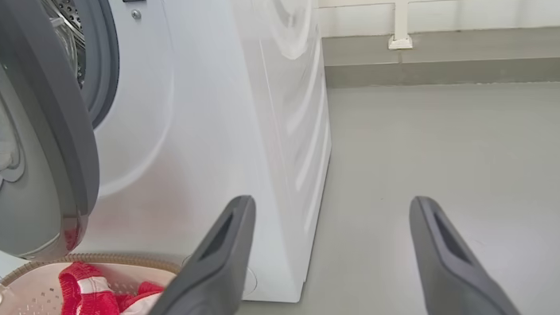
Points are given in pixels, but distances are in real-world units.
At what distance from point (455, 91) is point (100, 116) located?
1013mm

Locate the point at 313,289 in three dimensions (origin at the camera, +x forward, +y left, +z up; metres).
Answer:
(0.646, -0.056, -0.223)

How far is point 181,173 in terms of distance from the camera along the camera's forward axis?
0.477 m

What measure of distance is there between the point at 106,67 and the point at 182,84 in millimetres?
94

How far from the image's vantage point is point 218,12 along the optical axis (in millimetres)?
359

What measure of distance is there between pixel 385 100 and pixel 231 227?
3.723 ft

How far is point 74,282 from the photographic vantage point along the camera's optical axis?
57.8 cm

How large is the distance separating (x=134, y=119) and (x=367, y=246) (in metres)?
0.455

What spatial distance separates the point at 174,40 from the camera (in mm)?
383

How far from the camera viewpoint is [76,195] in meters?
0.333

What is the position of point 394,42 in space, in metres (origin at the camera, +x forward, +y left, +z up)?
(1.280, -0.377, 0.382)

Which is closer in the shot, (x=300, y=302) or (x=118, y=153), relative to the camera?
(x=118, y=153)

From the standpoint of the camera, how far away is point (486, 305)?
0.068m

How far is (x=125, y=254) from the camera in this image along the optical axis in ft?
1.909

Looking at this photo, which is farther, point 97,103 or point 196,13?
point 97,103

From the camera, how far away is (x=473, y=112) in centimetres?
103.6

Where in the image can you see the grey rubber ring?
(102, 57)

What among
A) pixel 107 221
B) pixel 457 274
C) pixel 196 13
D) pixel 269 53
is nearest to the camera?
pixel 457 274
